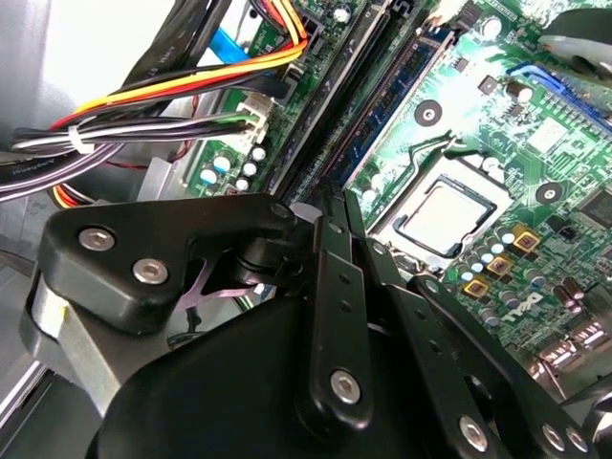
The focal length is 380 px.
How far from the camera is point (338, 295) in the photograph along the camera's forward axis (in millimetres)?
88

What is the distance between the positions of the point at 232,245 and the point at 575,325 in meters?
0.228

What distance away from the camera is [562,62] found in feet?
0.442

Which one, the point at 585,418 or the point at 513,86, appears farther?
the point at 585,418

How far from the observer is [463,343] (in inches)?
4.17

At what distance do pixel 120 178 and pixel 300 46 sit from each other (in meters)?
0.133

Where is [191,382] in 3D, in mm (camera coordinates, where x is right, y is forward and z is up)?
(-18, 60, -25)

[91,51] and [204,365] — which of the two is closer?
[204,365]

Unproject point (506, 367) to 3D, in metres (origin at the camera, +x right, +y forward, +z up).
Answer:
(0.052, 0.097, -0.037)

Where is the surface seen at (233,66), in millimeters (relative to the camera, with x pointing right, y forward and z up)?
(-22, 119, 50)

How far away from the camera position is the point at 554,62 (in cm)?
14.8

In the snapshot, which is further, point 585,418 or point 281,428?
point 585,418

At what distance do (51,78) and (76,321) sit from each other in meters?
0.169

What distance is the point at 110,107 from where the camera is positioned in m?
0.121

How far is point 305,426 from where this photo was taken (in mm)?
62

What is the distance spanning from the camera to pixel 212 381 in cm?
6.2

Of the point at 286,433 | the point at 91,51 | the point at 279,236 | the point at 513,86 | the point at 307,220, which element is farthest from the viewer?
the point at 91,51

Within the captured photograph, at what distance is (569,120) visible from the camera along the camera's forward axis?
0.545 ft

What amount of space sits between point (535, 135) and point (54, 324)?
0.629 ft

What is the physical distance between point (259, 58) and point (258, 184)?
0.068 meters

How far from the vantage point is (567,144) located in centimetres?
17.2

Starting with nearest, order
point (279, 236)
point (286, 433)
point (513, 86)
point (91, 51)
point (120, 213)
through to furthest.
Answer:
point (286, 433)
point (120, 213)
point (279, 236)
point (513, 86)
point (91, 51)

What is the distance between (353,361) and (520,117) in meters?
0.149
